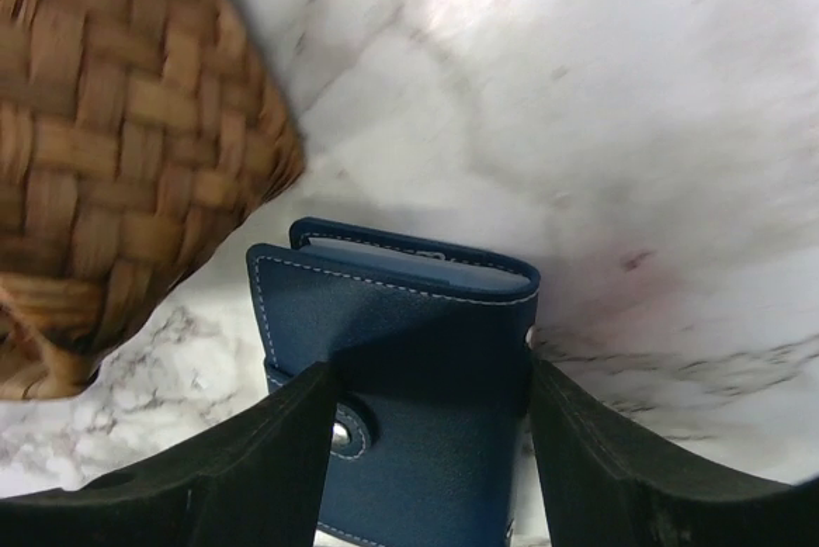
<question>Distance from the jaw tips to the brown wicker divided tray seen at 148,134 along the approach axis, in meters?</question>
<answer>roughly 0.008 meters</answer>
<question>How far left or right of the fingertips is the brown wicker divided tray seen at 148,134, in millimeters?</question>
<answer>left by 50 millimeters</answer>
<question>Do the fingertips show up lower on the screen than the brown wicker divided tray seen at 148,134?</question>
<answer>yes</answer>
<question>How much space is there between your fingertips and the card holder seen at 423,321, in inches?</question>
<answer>roughly 0.9 inches</answer>
